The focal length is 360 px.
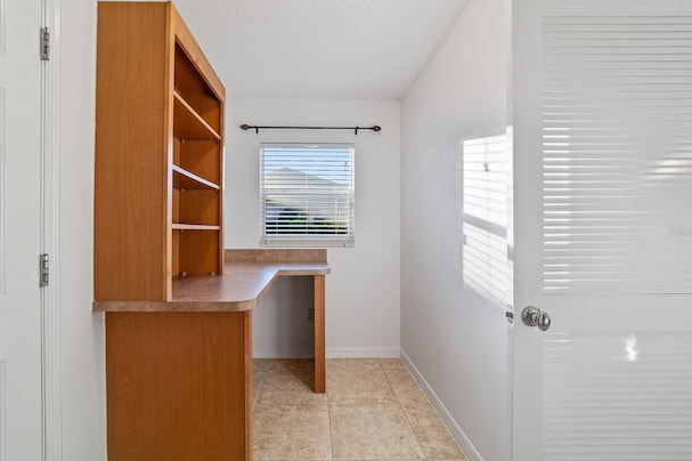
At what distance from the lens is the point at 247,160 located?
11.2 ft

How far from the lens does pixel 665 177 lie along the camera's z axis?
1.07 meters

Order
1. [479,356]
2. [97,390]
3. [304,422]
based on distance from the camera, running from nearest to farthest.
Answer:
[97,390]
[479,356]
[304,422]

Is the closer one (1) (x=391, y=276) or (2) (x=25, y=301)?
(2) (x=25, y=301)

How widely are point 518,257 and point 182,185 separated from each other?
1.99 metres

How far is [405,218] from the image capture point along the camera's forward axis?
130 inches

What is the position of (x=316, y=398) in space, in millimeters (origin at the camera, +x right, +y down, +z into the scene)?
(-211, 1200, 2600)

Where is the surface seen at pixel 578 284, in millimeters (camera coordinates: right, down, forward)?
(686, 160, 1076)

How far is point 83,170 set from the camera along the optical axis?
4.20 ft

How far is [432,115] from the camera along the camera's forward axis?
8.30 feet

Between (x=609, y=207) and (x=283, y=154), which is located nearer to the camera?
(x=609, y=207)

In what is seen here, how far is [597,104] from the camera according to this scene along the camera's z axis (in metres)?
1.07

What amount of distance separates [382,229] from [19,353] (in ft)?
9.12

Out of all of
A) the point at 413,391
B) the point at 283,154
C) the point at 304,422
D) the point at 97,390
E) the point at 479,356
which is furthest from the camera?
the point at 283,154

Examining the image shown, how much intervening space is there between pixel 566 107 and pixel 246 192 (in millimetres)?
2805

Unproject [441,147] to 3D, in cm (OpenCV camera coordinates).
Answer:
(62, -53, 235)

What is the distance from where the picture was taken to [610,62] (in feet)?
3.48

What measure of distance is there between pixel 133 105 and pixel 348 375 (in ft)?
8.20

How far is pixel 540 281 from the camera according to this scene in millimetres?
1072

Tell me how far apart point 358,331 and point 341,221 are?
106 centimetres

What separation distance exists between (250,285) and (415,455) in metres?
1.27

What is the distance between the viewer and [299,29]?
7.15ft

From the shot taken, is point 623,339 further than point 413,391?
No
